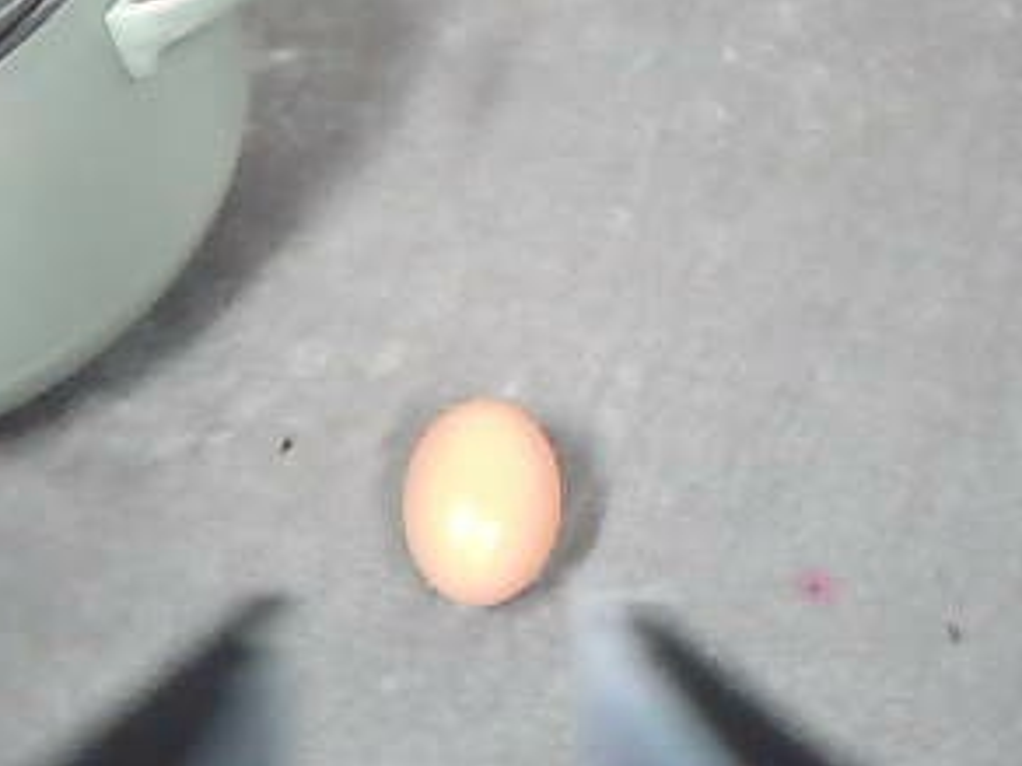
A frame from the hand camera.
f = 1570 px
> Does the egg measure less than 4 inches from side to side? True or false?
True.
